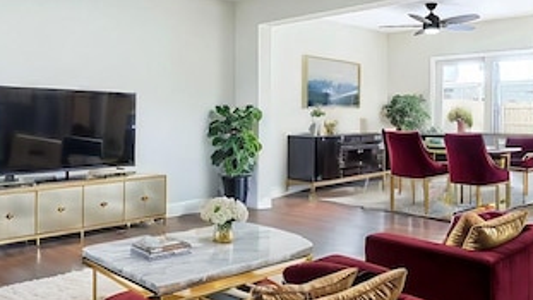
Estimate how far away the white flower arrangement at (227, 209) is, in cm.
327.3
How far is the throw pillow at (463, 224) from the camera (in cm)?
229.1
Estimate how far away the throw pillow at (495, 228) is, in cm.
216.2
